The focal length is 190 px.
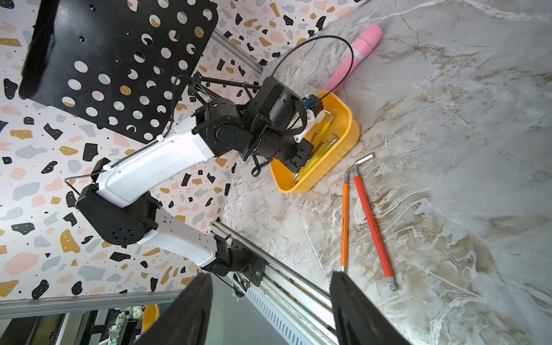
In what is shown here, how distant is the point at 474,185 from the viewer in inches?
10.93

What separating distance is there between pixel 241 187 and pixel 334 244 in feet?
1.504

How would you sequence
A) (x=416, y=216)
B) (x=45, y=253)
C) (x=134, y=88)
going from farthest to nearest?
1. (x=45, y=253)
2. (x=134, y=88)
3. (x=416, y=216)

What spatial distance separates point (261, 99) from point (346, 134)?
188mm

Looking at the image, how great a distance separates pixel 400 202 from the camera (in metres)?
0.342

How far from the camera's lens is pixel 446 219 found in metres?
0.291

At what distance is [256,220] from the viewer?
0.652 meters

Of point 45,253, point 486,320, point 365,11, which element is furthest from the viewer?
point 45,253

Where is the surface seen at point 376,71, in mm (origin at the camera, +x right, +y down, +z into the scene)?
(244, -219, 450)

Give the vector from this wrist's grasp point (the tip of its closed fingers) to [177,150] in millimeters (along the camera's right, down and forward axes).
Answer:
(-143, -80, 196)

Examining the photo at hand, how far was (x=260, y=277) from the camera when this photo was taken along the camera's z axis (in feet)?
1.787

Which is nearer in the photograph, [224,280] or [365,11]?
[365,11]

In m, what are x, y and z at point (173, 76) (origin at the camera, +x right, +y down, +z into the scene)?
(-0.257, -0.233, 0.505)

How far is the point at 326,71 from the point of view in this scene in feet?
1.902

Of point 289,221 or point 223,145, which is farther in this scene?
point 289,221

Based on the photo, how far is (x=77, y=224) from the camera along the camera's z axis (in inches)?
23.94

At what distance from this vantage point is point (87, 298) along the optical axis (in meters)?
0.619

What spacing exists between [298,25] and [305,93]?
0.845 feet

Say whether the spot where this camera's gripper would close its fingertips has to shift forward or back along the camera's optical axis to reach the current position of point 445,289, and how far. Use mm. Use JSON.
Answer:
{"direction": "forward", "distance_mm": 177}

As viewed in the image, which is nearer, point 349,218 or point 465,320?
point 465,320

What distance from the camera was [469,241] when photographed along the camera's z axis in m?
0.267

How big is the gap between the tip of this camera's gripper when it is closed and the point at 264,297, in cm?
50.6

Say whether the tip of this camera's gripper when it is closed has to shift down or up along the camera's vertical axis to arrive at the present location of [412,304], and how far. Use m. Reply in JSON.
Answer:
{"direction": "down", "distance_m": 0.139}

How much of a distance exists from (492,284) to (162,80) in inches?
28.02

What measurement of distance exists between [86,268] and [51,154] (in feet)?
1.143

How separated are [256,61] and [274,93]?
2.395ft

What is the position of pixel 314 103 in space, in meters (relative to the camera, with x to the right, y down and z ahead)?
(0.085, -0.127, 0.386)
